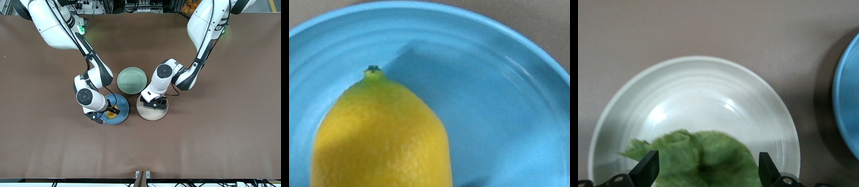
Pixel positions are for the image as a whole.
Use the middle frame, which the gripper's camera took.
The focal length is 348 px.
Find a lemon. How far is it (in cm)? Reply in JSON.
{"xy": [381, 177], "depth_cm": 12.3}
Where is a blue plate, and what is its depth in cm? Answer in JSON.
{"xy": [525, 118], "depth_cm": 17.2}
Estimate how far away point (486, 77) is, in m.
0.167
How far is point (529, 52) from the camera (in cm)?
15.0
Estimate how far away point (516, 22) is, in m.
0.171
